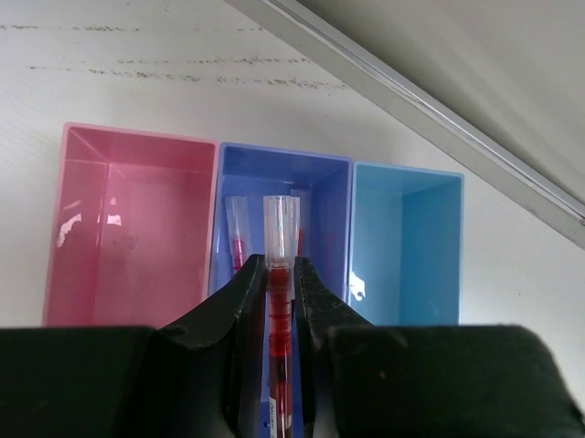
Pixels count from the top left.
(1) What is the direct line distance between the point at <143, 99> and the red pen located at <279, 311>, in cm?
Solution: My estimate is 19 cm.
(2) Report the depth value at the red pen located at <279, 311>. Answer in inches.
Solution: About 6 in from the camera.
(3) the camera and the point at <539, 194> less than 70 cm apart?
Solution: Yep
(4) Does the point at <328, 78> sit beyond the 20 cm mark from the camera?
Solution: Yep
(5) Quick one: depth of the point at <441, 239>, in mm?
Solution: Roughly 231 mm from the viewpoint.
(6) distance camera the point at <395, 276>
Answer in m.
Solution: It's roughly 0.28 m from the lens.
